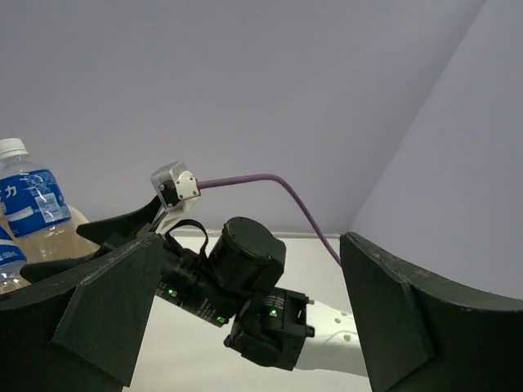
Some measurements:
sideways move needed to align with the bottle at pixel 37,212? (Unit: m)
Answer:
Left by 0.252 m.
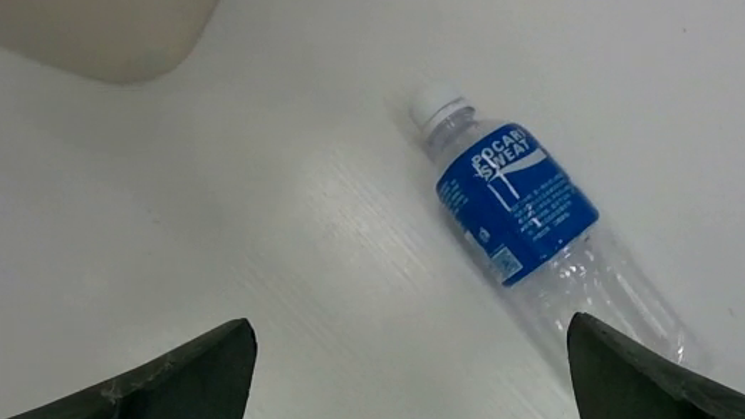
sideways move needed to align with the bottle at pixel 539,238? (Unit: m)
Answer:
Right by 0.059 m.
